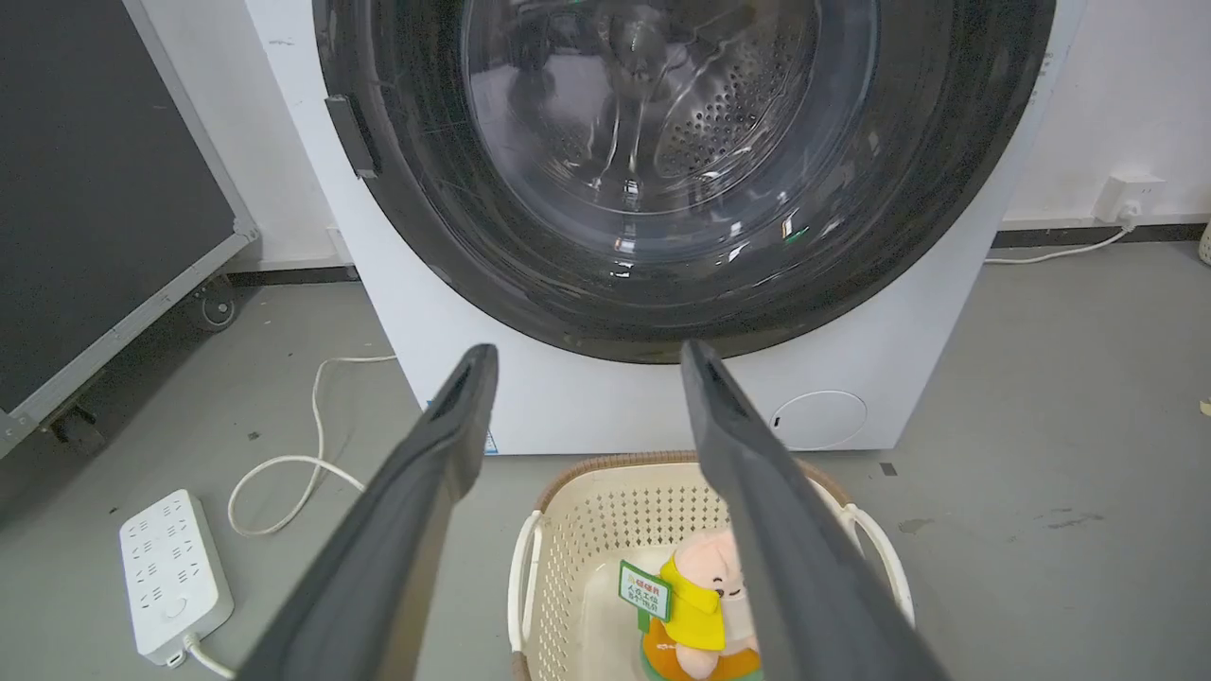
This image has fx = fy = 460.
camera-to-plush toy seen at (704, 646) distance: 36.6 centimeters.
camera-to-power strip seen at (178, 592) distance: 53.3 centimeters.
camera-to-cream basket seen at (624, 504) distance: 49.9 centimeters.
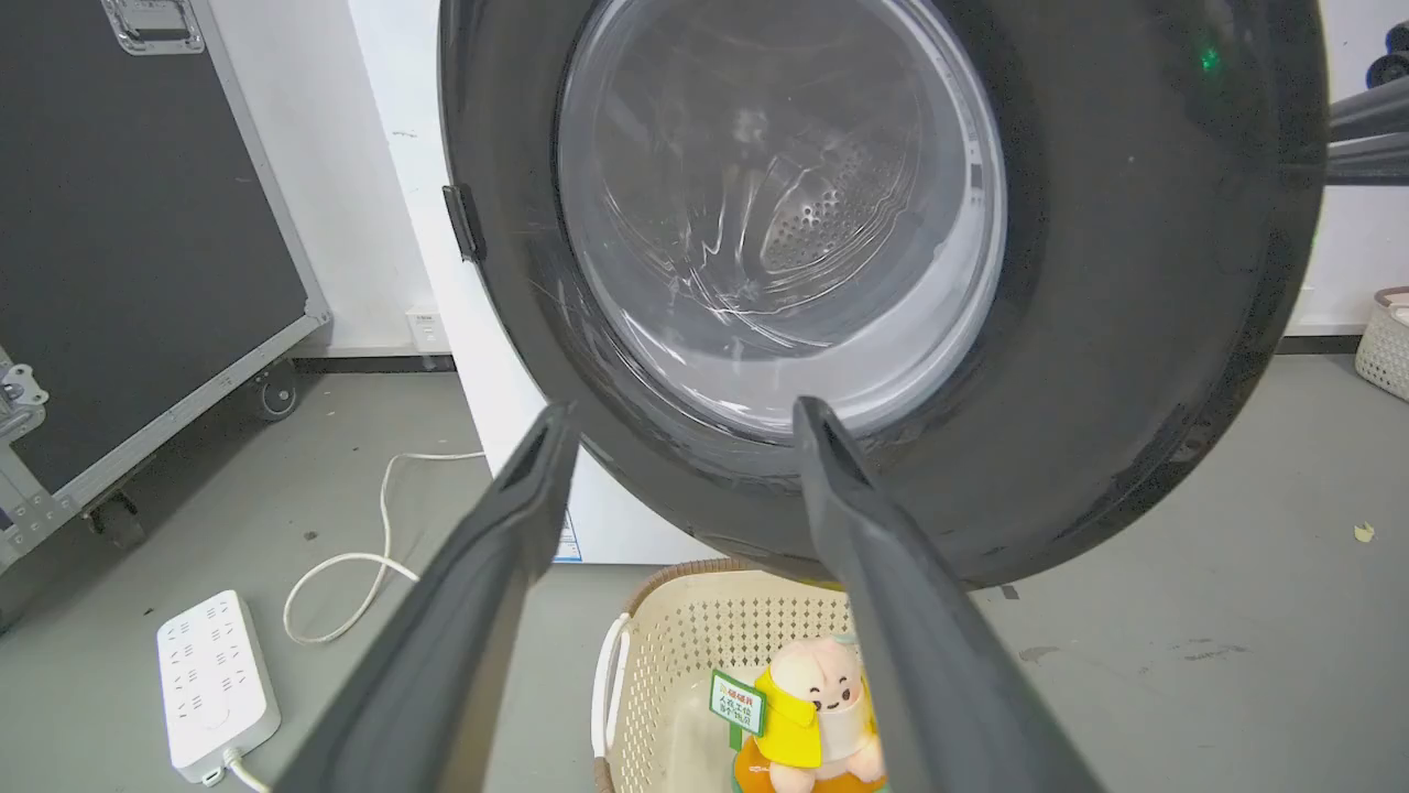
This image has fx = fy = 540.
camera-to-cream basket seen at (717, 612) distance: 53.4 centimeters.
camera-to-power strip seen at (217, 692) distance: 56.8 centimeters.
camera-to-plush toy seen at (819, 745) distance: 39.6 centimeters.
